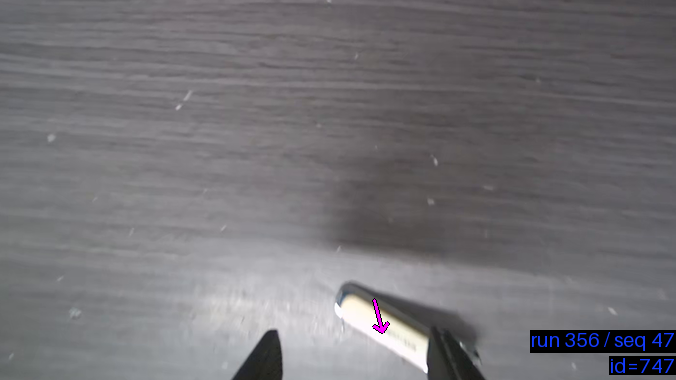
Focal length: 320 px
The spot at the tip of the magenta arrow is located 3.3 centimeters from the end effector's fingertips.
